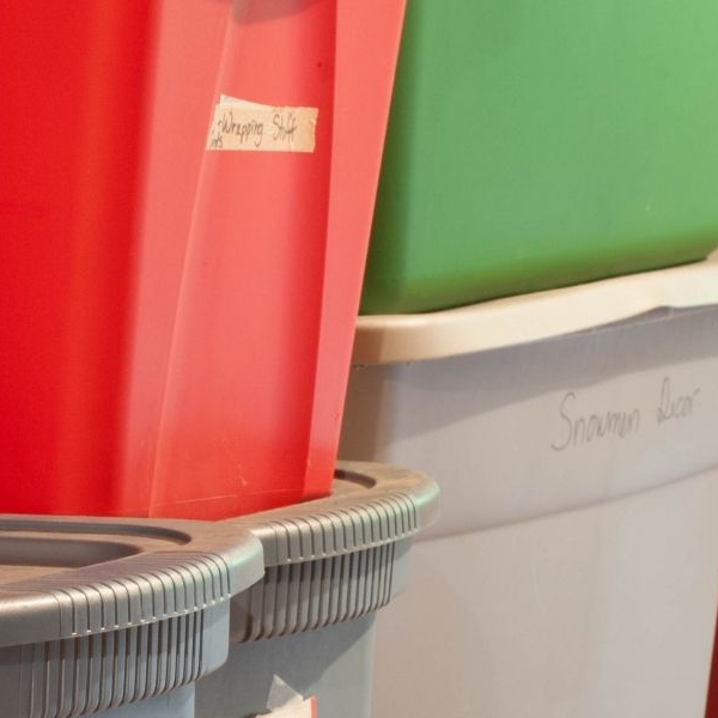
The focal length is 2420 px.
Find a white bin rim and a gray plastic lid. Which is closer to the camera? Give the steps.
White bin rim: pixel (583, 305), depth ≈ 238.6 cm
Gray plastic lid: pixel (348, 515), depth ≈ 198.7 cm
Depths: 198.7 < 238.6
Closer: gray plastic lid
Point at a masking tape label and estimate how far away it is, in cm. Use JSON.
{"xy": [261, 127], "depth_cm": 197.5}
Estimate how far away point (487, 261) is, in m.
2.308
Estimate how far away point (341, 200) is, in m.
2.055
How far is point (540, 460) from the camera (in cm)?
242.9
